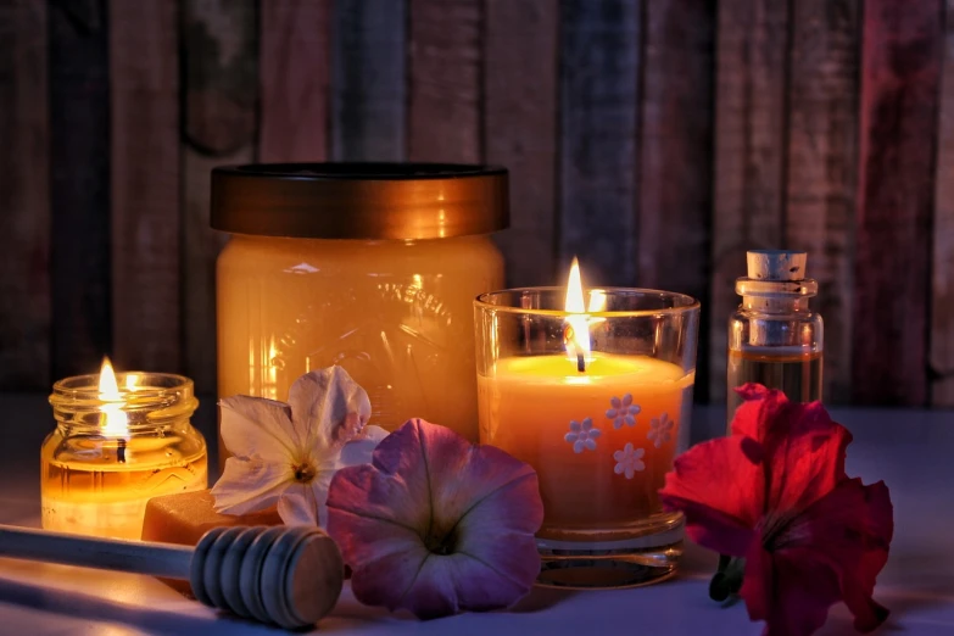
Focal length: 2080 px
the clear glass bottle at pixel (775,329) width (real): 3 centimetres
required jaw opening for the honey inside jar at pixel (358,280): 8 centimetres
width of the small candle in glass jar at pixel (118,451): 4 centimetres
the beeswax block at pixel (191,522) width: 4 centimetres
